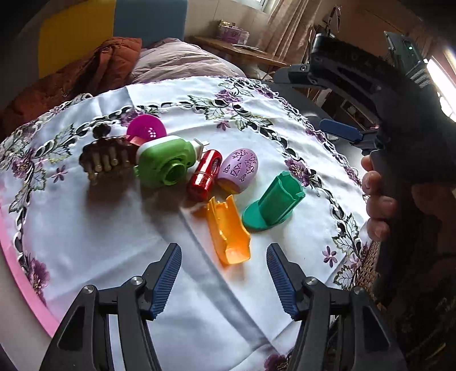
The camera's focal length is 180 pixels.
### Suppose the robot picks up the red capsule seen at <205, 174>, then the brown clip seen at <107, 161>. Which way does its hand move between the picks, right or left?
Left

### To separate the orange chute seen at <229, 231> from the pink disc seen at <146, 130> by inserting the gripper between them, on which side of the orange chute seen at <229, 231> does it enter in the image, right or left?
Left

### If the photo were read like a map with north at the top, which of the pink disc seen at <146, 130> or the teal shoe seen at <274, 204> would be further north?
The pink disc

